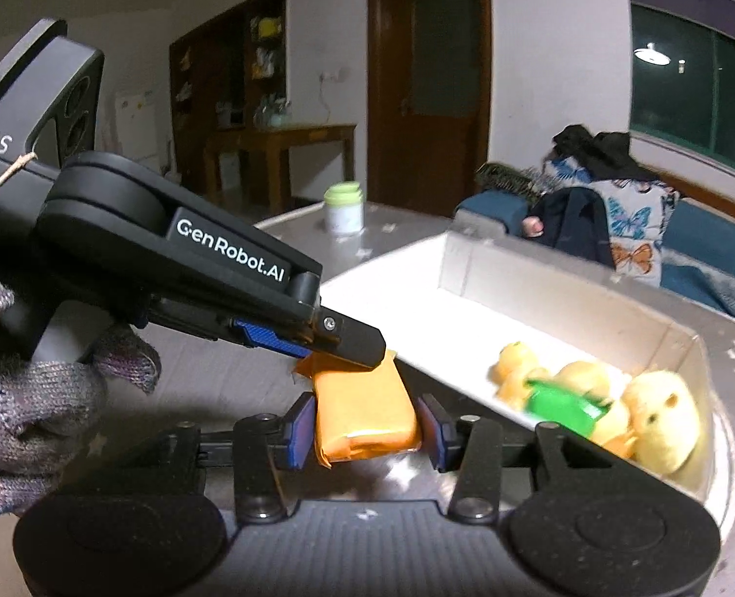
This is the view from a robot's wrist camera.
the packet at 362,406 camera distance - 13 centimeters
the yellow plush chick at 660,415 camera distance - 15 centimeters
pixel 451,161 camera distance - 221 centimeters
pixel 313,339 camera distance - 14 centimeters
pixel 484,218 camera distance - 122 centimeters
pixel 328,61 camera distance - 224 centimeters
